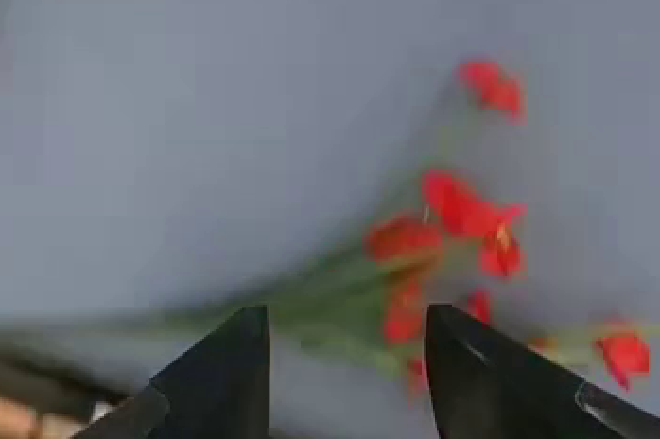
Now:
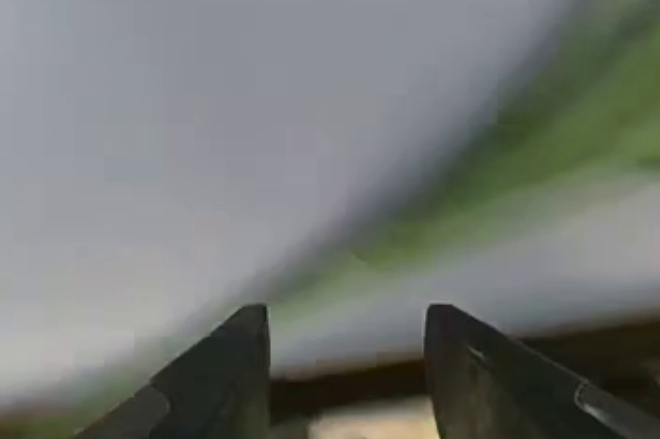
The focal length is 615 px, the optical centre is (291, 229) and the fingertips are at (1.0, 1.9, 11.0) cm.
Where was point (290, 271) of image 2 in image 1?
[132, 319]
